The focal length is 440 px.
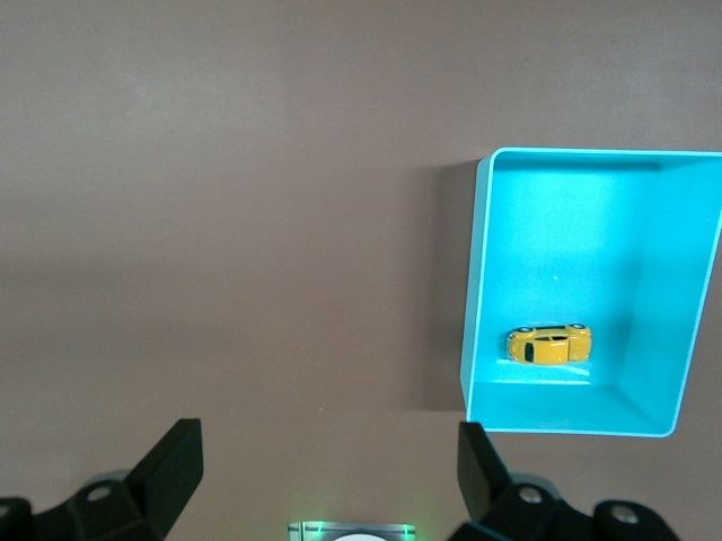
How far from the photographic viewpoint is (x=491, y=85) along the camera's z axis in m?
0.505

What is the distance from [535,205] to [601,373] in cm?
25.5

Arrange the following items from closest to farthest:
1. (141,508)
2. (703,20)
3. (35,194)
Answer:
(141,508) → (703,20) → (35,194)

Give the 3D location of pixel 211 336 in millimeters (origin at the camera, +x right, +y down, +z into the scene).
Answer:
(-209, 88, 598)

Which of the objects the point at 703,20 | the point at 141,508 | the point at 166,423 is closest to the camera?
the point at 141,508

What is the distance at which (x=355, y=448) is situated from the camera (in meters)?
0.636

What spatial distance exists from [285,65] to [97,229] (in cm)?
32.1

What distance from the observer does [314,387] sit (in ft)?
2.010

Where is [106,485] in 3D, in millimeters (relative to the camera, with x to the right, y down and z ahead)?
(-64, 53, 107)

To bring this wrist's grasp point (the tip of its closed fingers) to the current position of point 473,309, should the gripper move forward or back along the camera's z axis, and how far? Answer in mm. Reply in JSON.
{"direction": "forward", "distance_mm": 344}

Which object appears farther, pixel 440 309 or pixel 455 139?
pixel 440 309

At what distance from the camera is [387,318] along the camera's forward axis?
58.4 centimetres

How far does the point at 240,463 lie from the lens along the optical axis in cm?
65.0

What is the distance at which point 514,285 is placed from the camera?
0.567 m

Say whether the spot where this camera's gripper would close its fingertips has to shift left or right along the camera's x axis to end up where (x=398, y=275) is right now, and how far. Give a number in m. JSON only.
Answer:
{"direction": "right", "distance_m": 0.056}

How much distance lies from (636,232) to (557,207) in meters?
0.106

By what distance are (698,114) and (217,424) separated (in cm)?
74.0

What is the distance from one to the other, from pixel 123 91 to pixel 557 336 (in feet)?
2.020

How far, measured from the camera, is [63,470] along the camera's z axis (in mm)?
664

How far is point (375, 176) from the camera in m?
0.536

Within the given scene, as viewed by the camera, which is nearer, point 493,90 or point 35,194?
point 493,90

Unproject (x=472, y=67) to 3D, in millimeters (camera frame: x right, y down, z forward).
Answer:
(125, -237, 501)

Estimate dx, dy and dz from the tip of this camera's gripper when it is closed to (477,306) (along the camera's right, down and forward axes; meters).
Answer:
(0.134, -0.023, 0.307)

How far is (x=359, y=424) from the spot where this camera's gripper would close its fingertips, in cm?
48.9

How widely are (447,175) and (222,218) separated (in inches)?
11.29

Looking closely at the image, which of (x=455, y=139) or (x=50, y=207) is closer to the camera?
(x=455, y=139)

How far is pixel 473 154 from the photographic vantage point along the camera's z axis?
526 millimetres
